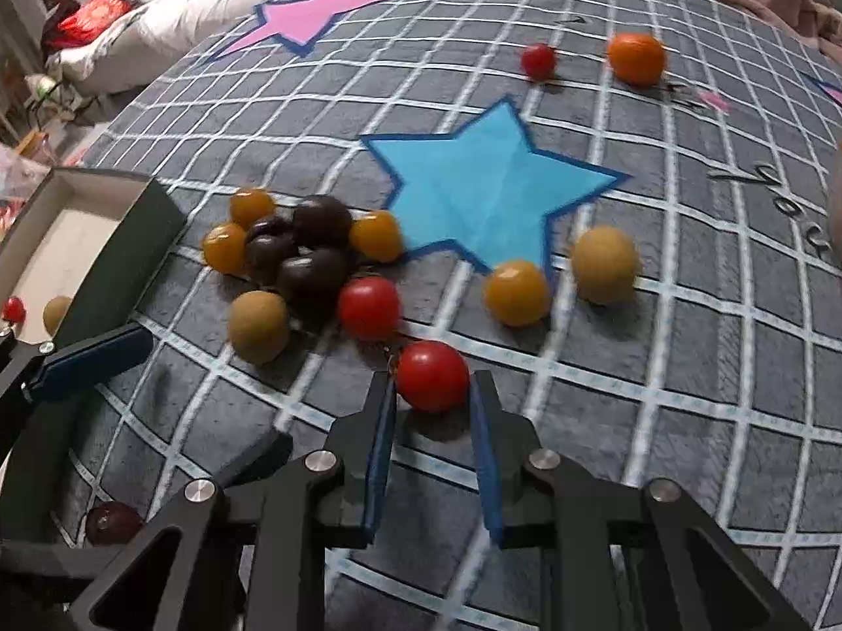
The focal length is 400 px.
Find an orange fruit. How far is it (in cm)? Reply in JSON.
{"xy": [637, 54], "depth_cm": 18.1}
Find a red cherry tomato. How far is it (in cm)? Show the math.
Position in the image: (430, 370)
Edge pixels: (395, 376), (469, 376)
Size in the image = 469 − 395 = 74 px
Real size ≈ 2.2 cm
Distance = focal length × real size / size in the image = 400 × 2.2 / 74 = 11.9 cm
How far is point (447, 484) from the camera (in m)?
0.113
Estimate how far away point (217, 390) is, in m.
0.139
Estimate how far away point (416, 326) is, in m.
0.142
